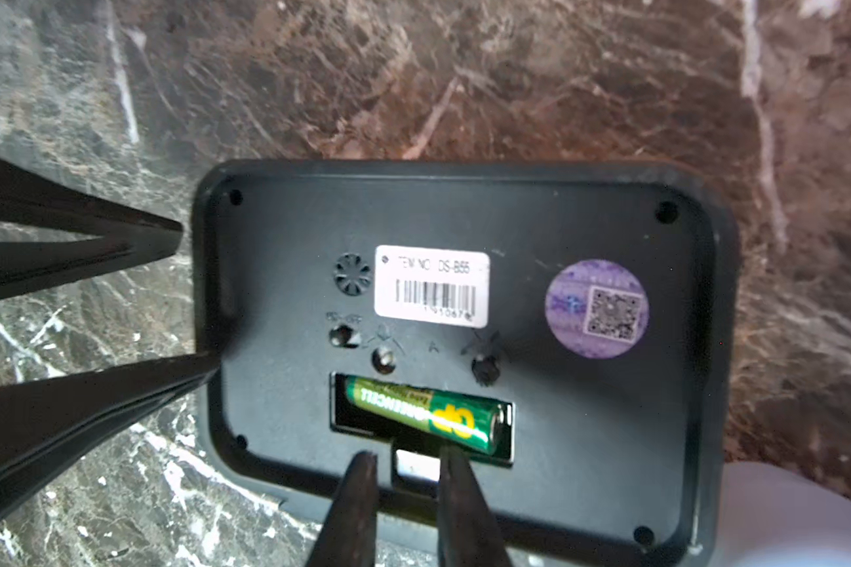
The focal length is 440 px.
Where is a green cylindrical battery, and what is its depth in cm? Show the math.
Position in the image: (459, 416)
Edge pixels: (346, 380), (495, 429)
Size in the image = √((495 − 346)² + (429 − 380)²) = 157 px
True size ≈ 4.1 cm
Depth = focal length × true size ÷ size in the image = 440 × 4.1 ÷ 157 = 11.5 cm
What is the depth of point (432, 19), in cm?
15.1
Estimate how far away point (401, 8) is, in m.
0.154
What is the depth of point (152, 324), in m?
0.202
